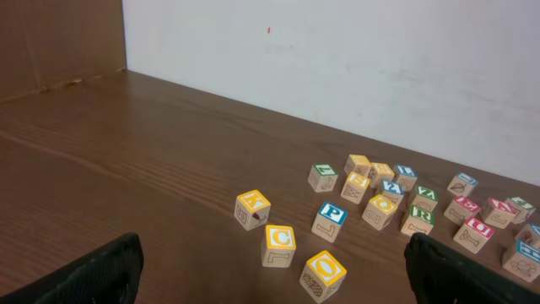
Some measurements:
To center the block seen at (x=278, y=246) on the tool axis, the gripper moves 1 cm right and 13 cm down.
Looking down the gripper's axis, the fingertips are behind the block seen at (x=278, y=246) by 13 cm.
